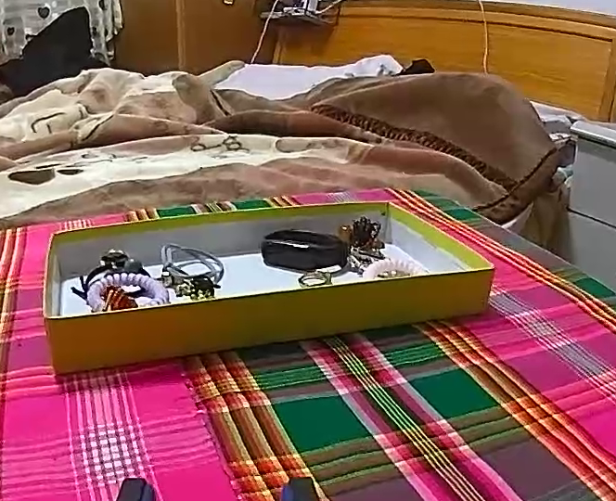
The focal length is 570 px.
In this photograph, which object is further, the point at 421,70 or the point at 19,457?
the point at 421,70

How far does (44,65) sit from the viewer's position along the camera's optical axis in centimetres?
230.6

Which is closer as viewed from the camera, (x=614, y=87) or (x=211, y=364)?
(x=211, y=364)

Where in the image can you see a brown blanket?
[44, 162]

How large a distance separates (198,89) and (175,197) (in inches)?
31.38

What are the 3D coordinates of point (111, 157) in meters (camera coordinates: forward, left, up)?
(1.072, 0.379, 0.193)

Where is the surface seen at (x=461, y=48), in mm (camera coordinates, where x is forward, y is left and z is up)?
(1589, -466, 608)

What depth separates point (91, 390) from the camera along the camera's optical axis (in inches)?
10.56

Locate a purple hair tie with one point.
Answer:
[128,292]

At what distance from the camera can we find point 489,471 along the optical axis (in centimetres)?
23.1

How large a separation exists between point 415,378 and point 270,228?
0.202 meters

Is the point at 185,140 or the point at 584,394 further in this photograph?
the point at 185,140

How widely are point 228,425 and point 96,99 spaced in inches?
54.31

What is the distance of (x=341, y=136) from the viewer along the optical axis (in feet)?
3.927

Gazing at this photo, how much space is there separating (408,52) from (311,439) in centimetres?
171.1

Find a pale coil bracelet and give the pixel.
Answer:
[392,269]

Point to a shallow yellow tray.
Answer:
(267, 320)

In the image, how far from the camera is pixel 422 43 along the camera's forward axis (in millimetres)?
1708

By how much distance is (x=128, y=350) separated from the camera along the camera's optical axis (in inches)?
11.39

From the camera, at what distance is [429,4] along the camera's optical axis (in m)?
1.669

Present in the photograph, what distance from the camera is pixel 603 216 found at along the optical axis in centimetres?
95.9

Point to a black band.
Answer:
[304,252]
